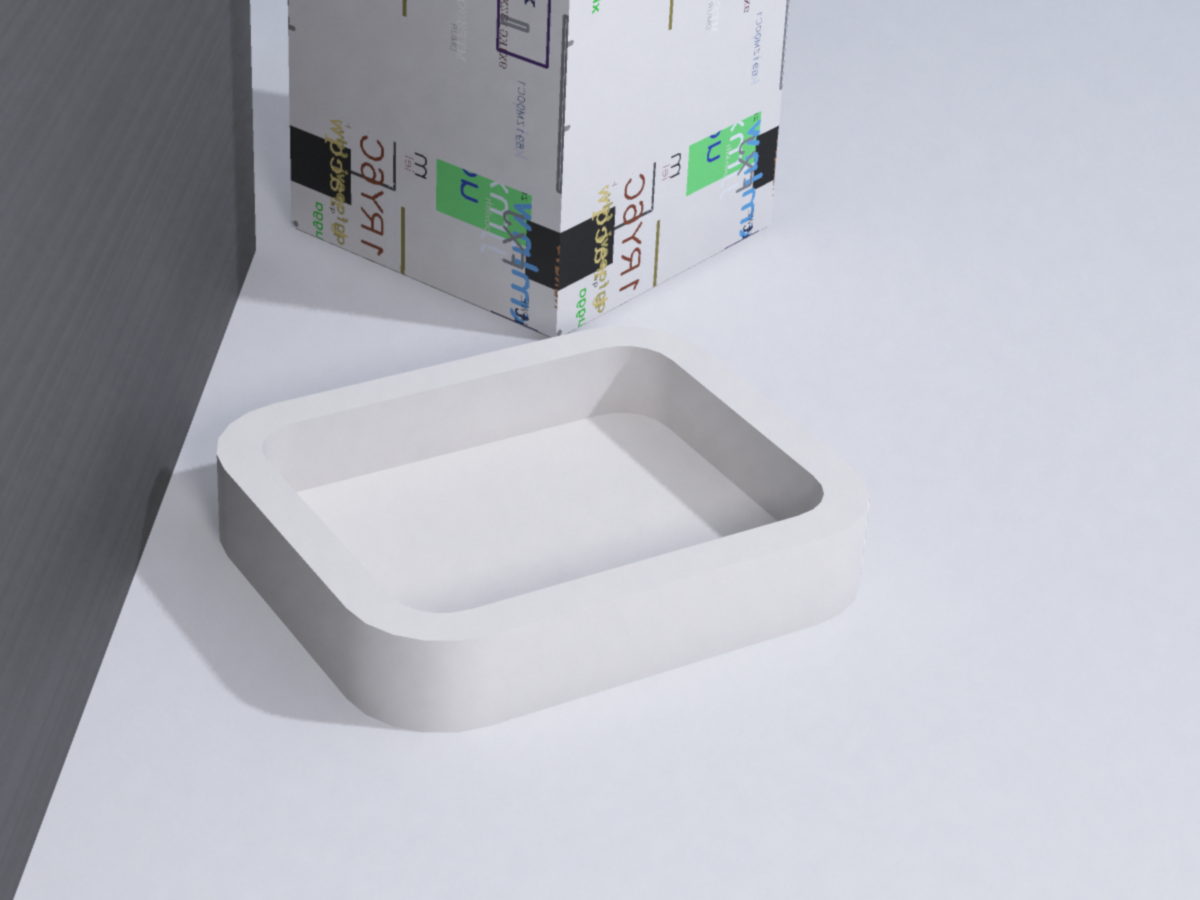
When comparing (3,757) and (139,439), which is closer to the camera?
(3,757)

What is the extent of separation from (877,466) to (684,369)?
3.9cm

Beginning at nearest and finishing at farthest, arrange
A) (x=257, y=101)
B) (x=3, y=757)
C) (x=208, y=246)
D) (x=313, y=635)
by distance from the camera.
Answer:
1. (x=3, y=757)
2. (x=313, y=635)
3. (x=208, y=246)
4. (x=257, y=101)

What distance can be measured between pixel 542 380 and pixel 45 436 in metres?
0.122

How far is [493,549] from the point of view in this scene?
439 mm

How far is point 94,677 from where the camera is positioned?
1.337 ft

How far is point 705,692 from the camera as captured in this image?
0.413m

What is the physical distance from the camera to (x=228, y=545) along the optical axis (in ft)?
1.437

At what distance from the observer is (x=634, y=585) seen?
0.407 meters

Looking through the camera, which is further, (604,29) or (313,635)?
(604,29)

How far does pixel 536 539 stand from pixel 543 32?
9.7 cm

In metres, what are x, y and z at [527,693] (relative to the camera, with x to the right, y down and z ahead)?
(-0.011, 0.037, 0.404)

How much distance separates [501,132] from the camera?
49.6 centimetres

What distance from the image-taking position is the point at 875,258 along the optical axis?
54.5 cm

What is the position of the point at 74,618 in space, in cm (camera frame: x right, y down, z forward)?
(-7.6, 2.4, 39.1)

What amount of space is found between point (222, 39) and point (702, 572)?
0.143m

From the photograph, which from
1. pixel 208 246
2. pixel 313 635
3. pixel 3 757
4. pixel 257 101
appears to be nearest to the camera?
pixel 3 757

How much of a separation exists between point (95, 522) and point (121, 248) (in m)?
0.042

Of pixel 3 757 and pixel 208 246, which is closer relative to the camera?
pixel 3 757

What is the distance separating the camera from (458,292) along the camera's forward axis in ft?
1.706

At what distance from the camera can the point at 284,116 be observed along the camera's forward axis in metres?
0.593

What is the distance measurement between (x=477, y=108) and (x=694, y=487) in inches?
3.49

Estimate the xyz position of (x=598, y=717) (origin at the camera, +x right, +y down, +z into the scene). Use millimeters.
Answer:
(0, 40, 406)
